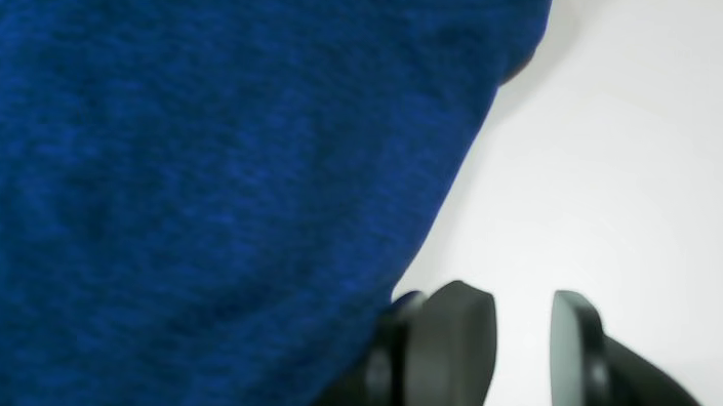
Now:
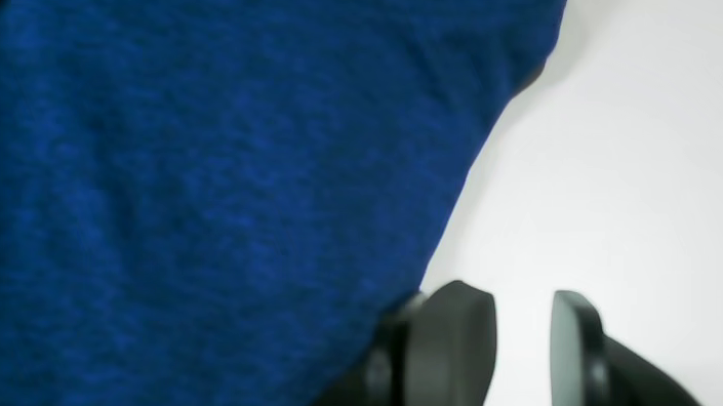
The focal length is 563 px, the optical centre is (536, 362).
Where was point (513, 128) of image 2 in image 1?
[503, 122]
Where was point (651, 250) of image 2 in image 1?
[642, 245]
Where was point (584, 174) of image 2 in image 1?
[574, 169]
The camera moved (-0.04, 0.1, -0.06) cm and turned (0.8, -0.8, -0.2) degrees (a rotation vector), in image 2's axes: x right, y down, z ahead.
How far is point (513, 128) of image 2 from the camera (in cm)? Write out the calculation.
Match in image 1: (503, 122)
Lens distortion: small
With the camera's turn undone = (503, 122) rotated by (-0.8, 0.8, 0.2) degrees = (512, 131)
Shift in y = 131 − 128 = 3 px, too small to triangulate
Depth ≈ 17.5 cm
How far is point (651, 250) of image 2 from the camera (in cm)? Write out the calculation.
Match in image 1: (642, 245)
Lens distortion: small
With the camera's turn undone = (642, 245) rotated by (-0.8, 0.8, 0.2) degrees = (650, 253)
Shift in y = 253 − 250 = 3 px, too small to triangulate
Depth ≈ 18.0 cm
